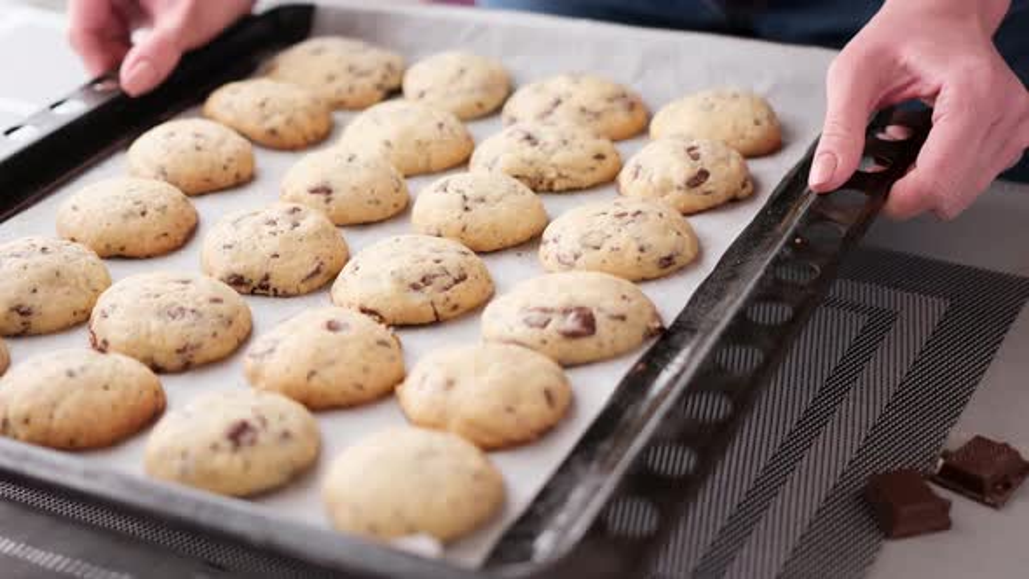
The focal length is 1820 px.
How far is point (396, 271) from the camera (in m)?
0.665
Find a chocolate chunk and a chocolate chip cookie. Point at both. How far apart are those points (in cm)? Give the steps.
Chocolate chunk: pixel (906, 504), depth ≈ 59.0 cm
Chocolate chip cookie: pixel (572, 316), depth ≈ 63.0 cm
Gap across the image ≈ 12.3 cm
Depth gap = 63.0 - 59.0 = 4.0 cm
Straight-line distance = √(gap across the image² + depth gap²) = √(12.3² + 4.0²) = 12.9 cm
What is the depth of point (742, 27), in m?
0.849
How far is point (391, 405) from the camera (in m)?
0.618
